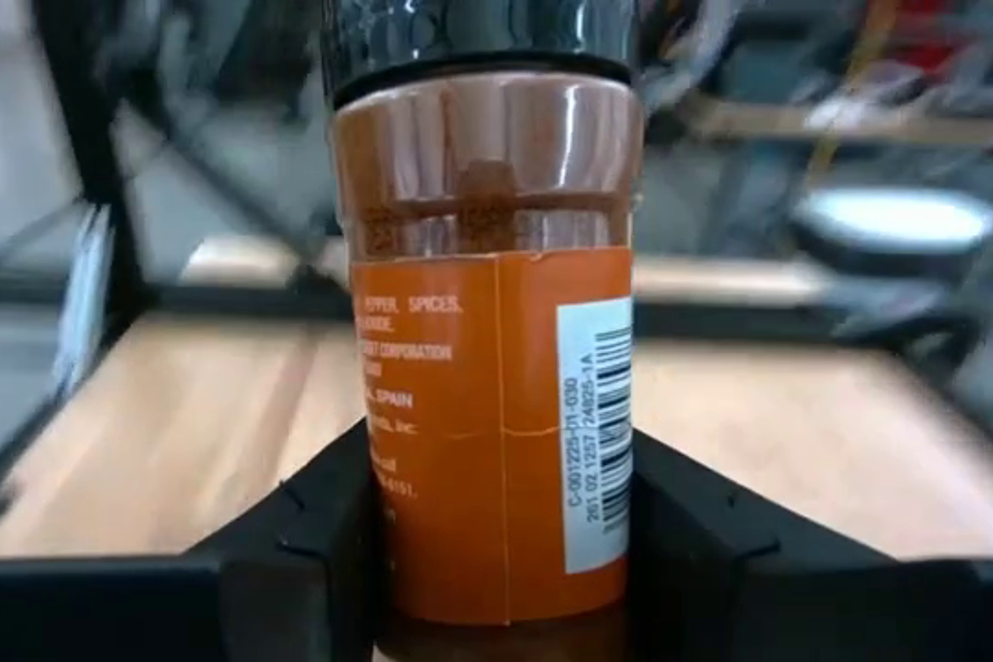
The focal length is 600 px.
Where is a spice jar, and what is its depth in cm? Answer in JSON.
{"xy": [484, 350], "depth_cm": 7.0}
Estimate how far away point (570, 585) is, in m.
0.074
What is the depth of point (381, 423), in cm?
7.8
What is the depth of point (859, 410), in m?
0.489
